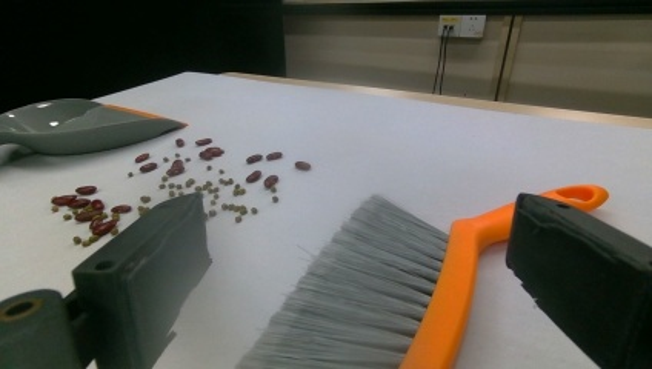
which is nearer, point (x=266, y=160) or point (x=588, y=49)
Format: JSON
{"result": "point (x=266, y=160)"}
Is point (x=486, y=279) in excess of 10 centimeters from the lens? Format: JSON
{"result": true}
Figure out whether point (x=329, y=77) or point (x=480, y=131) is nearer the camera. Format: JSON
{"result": "point (x=480, y=131)"}
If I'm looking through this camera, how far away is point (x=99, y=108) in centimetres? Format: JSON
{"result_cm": 46.4}
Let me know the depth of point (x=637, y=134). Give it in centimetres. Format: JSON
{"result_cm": 31.5}
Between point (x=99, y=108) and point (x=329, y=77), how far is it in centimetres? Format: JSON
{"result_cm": 133.9}
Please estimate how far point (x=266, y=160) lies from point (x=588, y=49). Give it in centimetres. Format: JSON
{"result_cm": 138.1}
